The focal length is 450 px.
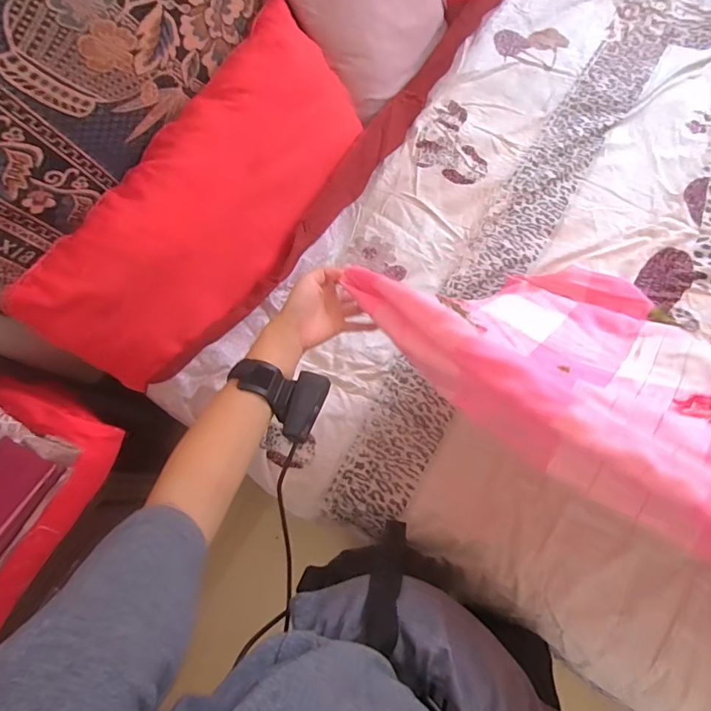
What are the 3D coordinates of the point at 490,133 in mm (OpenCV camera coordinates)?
(301, -497, 982)

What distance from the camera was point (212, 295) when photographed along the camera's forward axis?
2.476ft

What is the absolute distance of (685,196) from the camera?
91.9 cm

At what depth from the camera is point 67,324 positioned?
26.27 inches

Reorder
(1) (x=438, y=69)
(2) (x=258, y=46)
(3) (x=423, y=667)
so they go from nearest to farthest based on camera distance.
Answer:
(3) (x=423, y=667) → (2) (x=258, y=46) → (1) (x=438, y=69)

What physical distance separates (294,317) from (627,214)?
2.635ft

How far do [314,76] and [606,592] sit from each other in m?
1.04

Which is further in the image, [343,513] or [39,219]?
[343,513]

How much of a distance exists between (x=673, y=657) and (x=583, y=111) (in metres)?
1.05

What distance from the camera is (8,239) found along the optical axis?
2.095 feet

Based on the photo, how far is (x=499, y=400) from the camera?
463mm

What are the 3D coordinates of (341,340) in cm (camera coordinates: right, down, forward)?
(-2.6, -3.2, 89.2)

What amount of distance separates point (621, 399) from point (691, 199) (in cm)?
74.4

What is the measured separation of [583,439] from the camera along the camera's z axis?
39.9 cm

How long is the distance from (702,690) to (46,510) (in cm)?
101.9

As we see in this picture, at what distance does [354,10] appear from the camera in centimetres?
87.5

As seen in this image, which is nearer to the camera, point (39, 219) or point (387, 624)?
point (387, 624)

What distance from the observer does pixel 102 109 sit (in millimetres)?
657

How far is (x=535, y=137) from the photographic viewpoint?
0.98 m

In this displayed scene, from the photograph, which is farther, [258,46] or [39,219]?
[258,46]

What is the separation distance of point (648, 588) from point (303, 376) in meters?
0.69

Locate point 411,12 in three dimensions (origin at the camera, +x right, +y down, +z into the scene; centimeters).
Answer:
(12.4, -75.1, 95.2)

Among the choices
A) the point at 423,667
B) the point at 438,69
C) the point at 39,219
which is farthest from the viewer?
the point at 438,69
